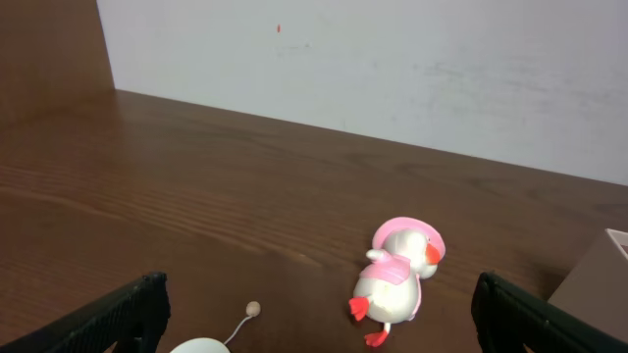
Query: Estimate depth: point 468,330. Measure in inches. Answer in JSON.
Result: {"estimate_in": 11.0}
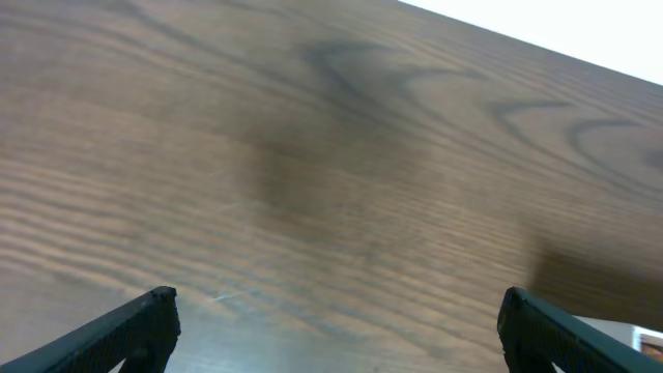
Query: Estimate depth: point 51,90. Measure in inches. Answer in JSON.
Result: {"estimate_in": 11.2}
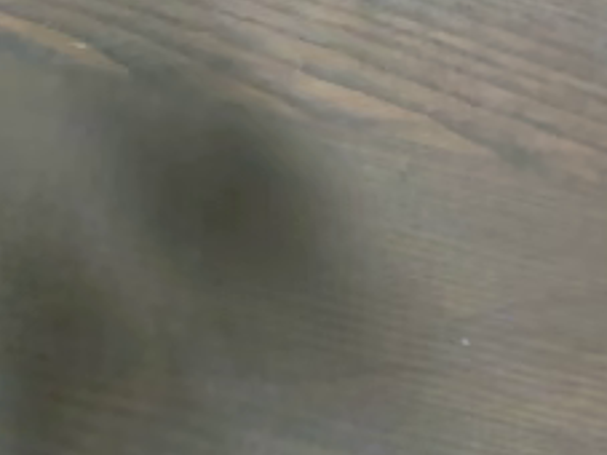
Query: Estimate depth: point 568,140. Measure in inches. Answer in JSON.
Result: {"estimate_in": 15.5}
